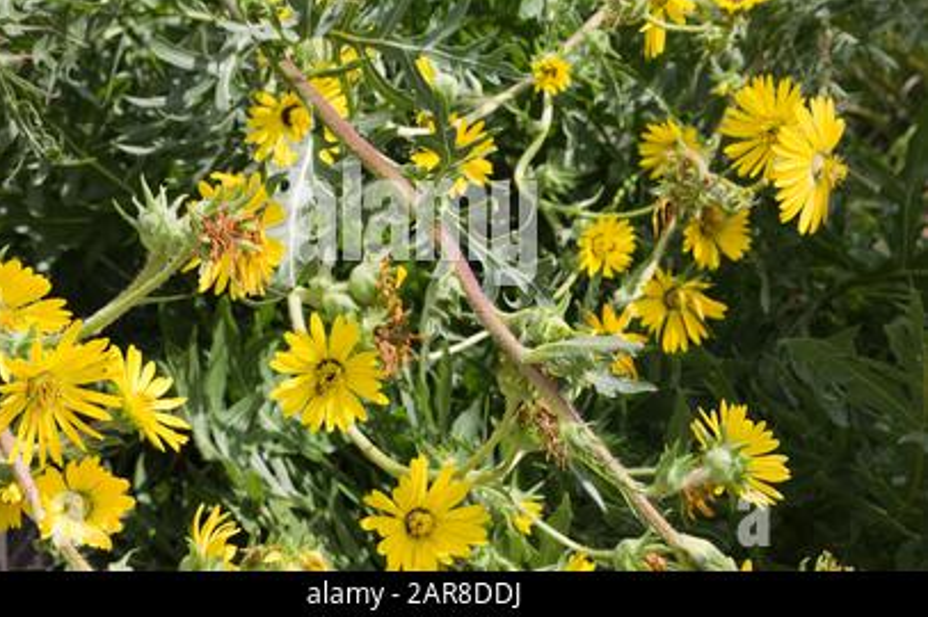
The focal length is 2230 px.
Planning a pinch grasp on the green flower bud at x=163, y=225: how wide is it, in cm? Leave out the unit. 3
